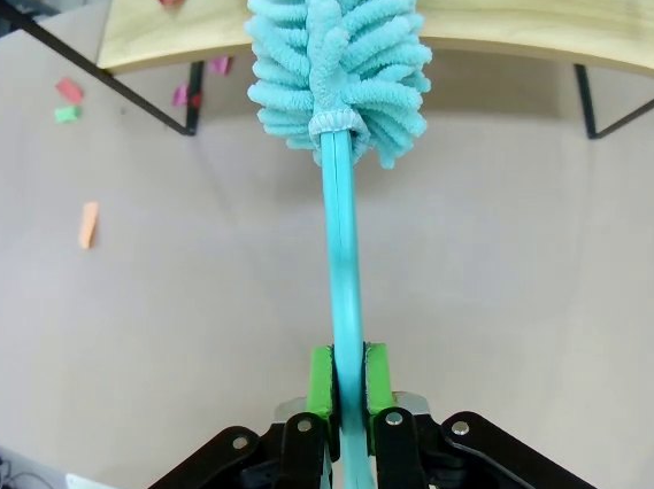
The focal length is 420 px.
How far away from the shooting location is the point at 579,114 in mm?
350

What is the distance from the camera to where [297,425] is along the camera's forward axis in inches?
4.12

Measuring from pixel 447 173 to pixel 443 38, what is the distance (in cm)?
16.9

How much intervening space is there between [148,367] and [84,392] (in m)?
0.099

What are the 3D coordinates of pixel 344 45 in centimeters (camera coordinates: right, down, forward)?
(0.6, -6.4, 12.5)

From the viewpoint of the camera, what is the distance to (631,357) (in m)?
0.333

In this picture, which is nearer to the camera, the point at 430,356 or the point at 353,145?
the point at 353,145

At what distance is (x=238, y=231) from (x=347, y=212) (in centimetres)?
26.1

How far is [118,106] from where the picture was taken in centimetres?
40.1

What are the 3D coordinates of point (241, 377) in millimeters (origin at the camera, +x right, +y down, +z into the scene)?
(-80, 124, 373)

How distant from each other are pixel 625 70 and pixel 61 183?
536 millimetres

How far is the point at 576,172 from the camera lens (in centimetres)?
34.9

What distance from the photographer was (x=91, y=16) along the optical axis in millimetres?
414

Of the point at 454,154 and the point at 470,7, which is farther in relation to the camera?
the point at 454,154

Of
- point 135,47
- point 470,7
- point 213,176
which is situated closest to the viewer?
point 470,7

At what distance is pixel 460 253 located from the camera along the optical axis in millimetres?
358

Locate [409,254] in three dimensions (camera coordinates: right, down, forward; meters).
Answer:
(0.073, 0.008, 0.363)

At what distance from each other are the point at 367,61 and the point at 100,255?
14.55 inches

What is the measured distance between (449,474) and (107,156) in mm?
435

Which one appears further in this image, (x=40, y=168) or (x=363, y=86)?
(x=40, y=168)

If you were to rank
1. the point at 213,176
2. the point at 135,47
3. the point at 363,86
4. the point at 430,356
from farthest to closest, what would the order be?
1. the point at 213,176
2. the point at 430,356
3. the point at 135,47
4. the point at 363,86

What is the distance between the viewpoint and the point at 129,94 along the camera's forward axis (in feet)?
0.889

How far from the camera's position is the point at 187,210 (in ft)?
1.266
